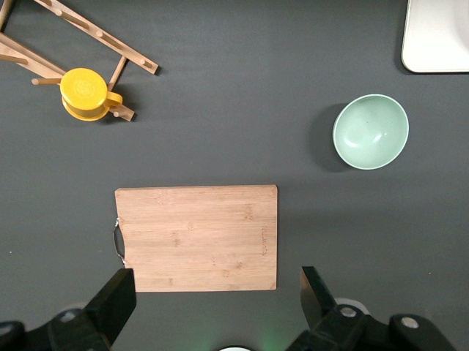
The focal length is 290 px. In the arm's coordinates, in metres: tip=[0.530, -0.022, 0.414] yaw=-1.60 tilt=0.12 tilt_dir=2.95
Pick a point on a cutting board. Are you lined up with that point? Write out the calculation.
Cutting board: pixel (194, 238)
Going straight down, the gripper lands at: (235, 166)
Offset right in the image ≈ -0.089 m
Offset up in the image ≈ -0.149 m
Image right, in the arm's axes = (cos(yaw), sin(yaw)) = (cos(-1.60), sin(-1.60)) = (-0.029, -1.000)
Image up, in the arm's axes = (-sin(yaw), cos(yaw)) = (1.000, -0.029)
Move = offset right × image right + offset up × image up = -0.089 × (-0.029, -1.000) + (-0.149) × (1.000, -0.029) = (-0.146, 0.093) m
New position = tip + move = (0.530, -0.022) + (-0.146, 0.093) = (0.384, 0.071) m
Distance to move = √((-0.146)² + 0.093²) = 0.173 m
Lined up (within 0.02 m)? 0.173 ≥ 0.02, so no
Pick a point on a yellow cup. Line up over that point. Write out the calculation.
Yellow cup: pixel (86, 99)
Going straight down, the gripper lands at: (235, 166)
Offset right in the image ≈ -0.229 m
Offset up in the image ≈ 0.129 m
Image right, in the arm's axes = (cos(yaw), sin(yaw)) = (cos(-1.60), sin(-1.60)) = (-0.029, -1.000)
Image up, in the arm's axes = (-sin(yaw), cos(yaw)) = (1.000, -0.029)
Move = offset right × image right + offset up × image up = -0.229 × (-0.029, -1.000) + 0.129 × (1.000, -0.029) = (0.136, 0.225) m
New position = tip + move = (0.530, -0.022) + (0.136, 0.225) = (0.666, 0.203) m
Distance to move = √(0.136² + 0.225²) = 0.263 m
Lined up before moving (within 0.02 m)? 0.263 ≥ 0.02, so no
